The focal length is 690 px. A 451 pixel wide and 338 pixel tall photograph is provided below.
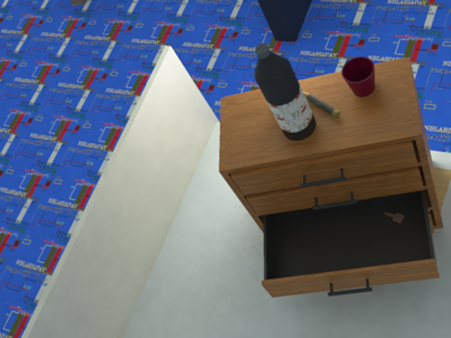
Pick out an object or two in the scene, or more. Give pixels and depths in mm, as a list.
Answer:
- cup (359, 73): 1735 mm

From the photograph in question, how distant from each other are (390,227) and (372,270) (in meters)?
0.199

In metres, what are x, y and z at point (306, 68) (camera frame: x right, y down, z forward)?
(0.408, -0.504, 3.439)

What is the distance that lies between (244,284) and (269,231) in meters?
0.250

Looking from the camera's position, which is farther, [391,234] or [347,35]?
[347,35]

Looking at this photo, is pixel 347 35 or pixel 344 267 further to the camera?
pixel 347 35

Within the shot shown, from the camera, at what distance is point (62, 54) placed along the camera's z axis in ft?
13.722

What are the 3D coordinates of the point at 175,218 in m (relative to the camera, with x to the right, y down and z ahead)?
(-0.175, 0.172, 2.378)

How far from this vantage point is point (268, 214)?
202.0 centimetres

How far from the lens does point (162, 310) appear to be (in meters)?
2.211

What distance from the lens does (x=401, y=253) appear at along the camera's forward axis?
1.868 metres

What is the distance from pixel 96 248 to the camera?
2.027 m

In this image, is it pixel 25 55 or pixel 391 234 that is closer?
pixel 391 234

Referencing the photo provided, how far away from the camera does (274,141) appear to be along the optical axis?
175.2 cm

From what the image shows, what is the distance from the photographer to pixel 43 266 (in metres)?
3.397

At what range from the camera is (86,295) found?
201.7cm

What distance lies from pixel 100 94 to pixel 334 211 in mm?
2212

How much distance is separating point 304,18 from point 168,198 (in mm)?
1673
